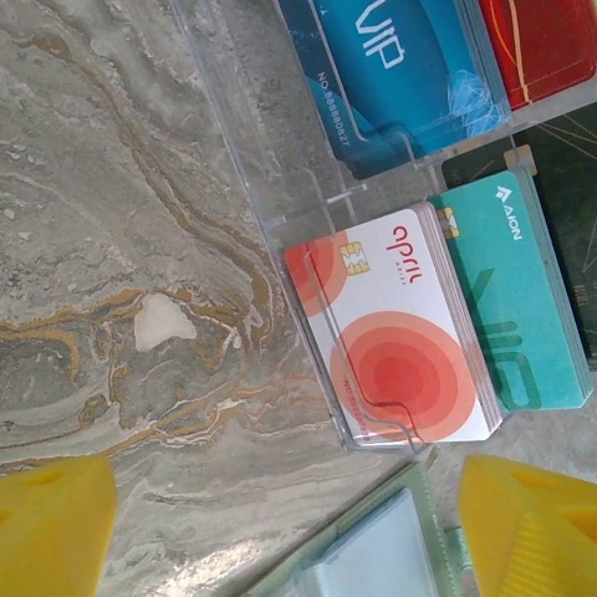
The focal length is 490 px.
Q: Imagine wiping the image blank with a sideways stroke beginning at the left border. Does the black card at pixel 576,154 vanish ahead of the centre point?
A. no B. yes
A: A.
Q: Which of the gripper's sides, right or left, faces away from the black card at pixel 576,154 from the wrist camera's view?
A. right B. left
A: B.
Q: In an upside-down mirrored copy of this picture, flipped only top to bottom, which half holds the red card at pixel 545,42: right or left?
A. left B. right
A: B.
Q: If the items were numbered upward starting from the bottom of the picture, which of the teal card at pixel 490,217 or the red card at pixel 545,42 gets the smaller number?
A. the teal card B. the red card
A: A.
